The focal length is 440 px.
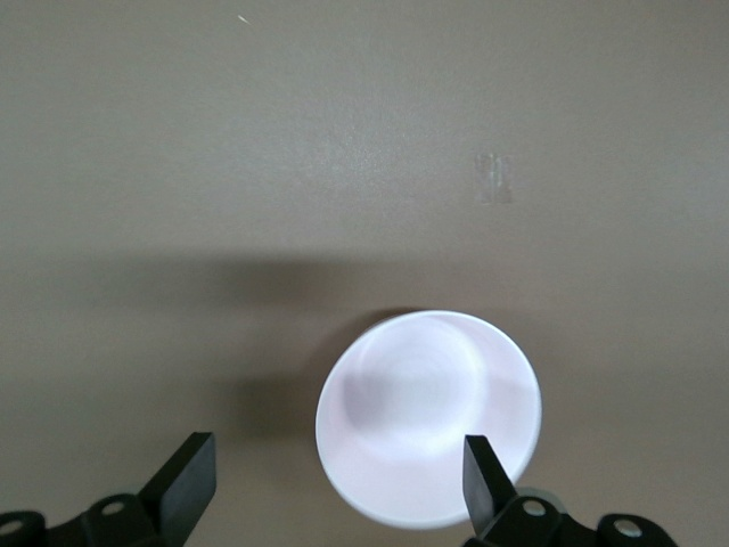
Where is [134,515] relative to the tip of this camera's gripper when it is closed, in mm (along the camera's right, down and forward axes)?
(-44, -7, -62)

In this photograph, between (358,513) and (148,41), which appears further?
(358,513)

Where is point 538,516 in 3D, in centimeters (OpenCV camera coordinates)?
(3.9, 5.5, 10.1)

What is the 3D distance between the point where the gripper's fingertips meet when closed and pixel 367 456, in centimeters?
10.1

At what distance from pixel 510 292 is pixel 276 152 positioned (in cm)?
15.6

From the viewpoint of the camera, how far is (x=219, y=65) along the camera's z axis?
22.4 centimetres

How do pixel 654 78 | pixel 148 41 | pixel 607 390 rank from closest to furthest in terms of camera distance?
1. pixel 148 41
2. pixel 654 78
3. pixel 607 390

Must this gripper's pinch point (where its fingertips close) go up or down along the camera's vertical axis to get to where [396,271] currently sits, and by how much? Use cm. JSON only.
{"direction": "up", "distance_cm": 6.6}

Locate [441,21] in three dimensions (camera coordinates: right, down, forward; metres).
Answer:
(0.039, -0.137, 0.234)

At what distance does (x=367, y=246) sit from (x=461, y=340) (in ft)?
0.26

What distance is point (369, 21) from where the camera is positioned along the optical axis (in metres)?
0.23

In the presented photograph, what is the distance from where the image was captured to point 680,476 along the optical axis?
296 mm

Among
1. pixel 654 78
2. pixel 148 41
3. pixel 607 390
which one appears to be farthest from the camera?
pixel 607 390

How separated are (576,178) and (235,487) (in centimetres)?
27.0

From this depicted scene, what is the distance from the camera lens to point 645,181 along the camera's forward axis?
26.1cm

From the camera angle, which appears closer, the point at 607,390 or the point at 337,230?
the point at 337,230

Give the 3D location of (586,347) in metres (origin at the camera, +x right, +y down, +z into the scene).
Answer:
(0.136, 0.043, 0.273)

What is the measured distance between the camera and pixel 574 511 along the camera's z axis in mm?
289

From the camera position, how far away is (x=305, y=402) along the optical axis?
10.22 inches

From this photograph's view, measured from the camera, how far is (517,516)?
4.02 inches

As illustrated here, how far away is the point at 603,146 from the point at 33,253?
1.043ft

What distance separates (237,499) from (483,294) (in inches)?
7.48

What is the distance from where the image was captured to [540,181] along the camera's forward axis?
0.833ft

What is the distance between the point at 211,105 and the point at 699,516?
0.41 meters

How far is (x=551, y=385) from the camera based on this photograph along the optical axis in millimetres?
274

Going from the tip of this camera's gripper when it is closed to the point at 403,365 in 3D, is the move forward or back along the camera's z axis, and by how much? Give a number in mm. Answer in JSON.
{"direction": "forward", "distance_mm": 96}
